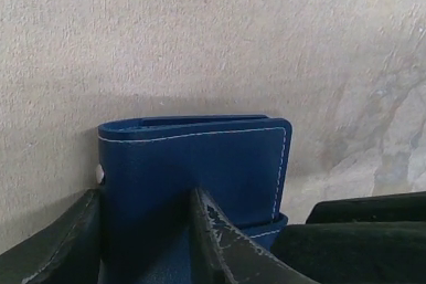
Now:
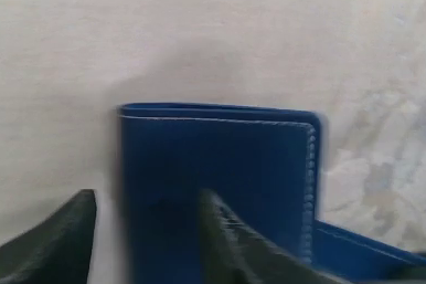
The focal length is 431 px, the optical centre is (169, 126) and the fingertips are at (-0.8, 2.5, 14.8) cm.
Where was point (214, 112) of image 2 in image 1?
[190, 126]
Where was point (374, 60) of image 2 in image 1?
[387, 36]
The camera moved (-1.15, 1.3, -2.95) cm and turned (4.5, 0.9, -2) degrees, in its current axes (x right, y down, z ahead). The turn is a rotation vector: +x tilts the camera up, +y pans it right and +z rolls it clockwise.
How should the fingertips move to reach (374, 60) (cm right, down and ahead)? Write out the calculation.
Match in image 1: (387, 36)
Lens distortion: small
Corrected for the turn = (387, 36) rotated by (-4.5, -0.9, 2) degrees = (378, 79)
Shift in y = 79 − 60 = 19 px
Pixels from centre = 79 − 126 = -47 px
Depth = (focal length × move down − pixels from centre × move ahead) ÷ shift = (431 × 1.3 − (-47) × (-2.95)) ÷ 19 = (560.3 − 138.65) ÷ 19 = 421.65 ÷ 19 = 22.2 cm
Right of the camera = (x − centre x) × depth ÷ focal length = (374 − 169) × 22.2 ÷ 431 = 10.6 cm
Down from the camera = (y − centre y) × depth ÷ focal length = (60 − 126) × 22.2 ÷ 431 = -3.4 cm
From the fingertips = (right, down, depth) − fingertips = (10.6, -3.4, 22.2) − (-0.8, 2.5, 14.8) = (11.4, -5.9, 7.4) cm
Between the fingers? no
